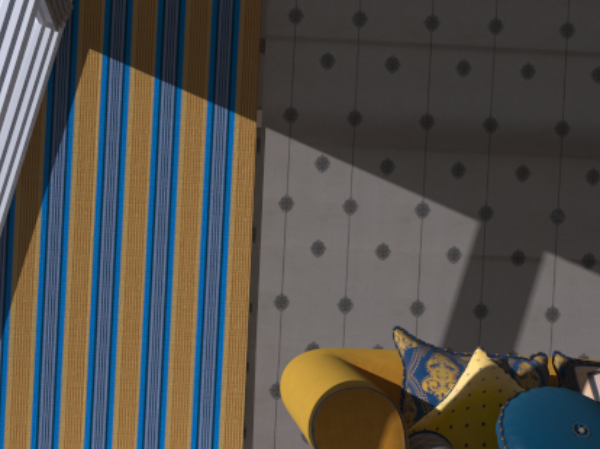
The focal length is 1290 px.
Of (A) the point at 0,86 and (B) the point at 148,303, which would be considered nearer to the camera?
(A) the point at 0,86

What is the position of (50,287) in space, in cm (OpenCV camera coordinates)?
(-119, 30, 603)

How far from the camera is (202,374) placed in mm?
6139

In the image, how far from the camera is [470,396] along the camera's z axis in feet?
14.8

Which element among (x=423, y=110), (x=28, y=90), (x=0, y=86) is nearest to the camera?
(x=0, y=86)

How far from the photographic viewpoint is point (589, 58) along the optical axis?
6.40 meters

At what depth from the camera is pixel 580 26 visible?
639 cm

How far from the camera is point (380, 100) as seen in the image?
6265 mm

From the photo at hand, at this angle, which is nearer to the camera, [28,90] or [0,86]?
[0,86]

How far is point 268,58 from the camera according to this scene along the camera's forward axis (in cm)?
618

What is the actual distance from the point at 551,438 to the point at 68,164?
276 centimetres

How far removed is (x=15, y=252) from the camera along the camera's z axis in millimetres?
5997

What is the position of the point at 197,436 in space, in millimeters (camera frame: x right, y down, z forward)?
(-489, 1017, 6143)

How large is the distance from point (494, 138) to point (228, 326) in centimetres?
158

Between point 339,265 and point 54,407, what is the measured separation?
5.01 feet

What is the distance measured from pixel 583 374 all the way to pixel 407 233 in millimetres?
1724

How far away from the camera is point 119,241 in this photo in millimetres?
6068

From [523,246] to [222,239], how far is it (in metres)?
1.47

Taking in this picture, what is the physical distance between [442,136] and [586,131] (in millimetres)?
701

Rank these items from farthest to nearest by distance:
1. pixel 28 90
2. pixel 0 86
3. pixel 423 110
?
pixel 423 110 > pixel 28 90 > pixel 0 86

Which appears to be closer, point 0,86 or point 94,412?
point 0,86

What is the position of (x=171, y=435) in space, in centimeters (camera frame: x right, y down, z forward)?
(-61, 101, 613)

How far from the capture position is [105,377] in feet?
19.9
